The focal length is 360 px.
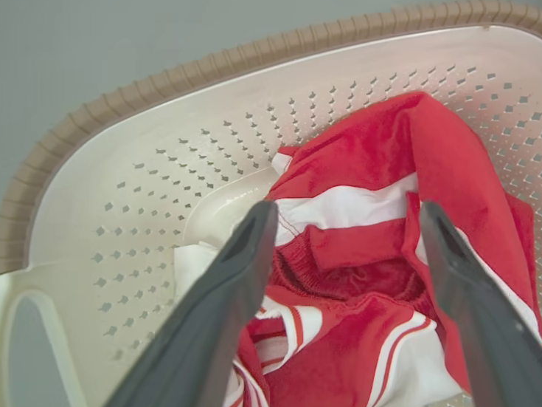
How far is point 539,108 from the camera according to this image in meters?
0.19

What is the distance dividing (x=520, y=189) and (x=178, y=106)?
8.87 inches

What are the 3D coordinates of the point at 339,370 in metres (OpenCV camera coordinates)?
(0.037, 0.091, 0.192)

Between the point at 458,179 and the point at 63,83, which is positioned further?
the point at 63,83

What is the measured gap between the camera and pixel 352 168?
244mm

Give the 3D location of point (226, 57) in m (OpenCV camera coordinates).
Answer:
(-0.017, -0.059, 0.152)

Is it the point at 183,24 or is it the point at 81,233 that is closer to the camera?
the point at 81,233

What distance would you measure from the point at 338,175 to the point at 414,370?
131 mm

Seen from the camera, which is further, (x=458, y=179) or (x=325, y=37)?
(x=458, y=179)

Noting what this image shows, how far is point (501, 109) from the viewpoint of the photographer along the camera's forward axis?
0.21 metres

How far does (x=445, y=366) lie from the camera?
192mm

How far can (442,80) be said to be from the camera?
0.22 m

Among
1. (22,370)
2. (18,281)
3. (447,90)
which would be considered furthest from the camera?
(22,370)

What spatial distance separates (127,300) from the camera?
219 mm

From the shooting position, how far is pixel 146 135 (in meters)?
0.17

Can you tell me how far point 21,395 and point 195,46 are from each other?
0.31 metres

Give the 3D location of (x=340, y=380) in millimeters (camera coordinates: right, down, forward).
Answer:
(37, 96, 191)

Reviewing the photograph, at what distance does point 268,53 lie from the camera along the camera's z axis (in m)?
0.15

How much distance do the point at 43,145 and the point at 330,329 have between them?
152 millimetres

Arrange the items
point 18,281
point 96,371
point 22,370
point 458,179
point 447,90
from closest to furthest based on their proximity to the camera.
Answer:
point 18,281, point 96,371, point 458,179, point 447,90, point 22,370

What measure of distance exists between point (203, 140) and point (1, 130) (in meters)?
0.22

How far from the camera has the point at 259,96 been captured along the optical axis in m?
0.18

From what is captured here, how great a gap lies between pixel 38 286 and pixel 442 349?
0.637ft
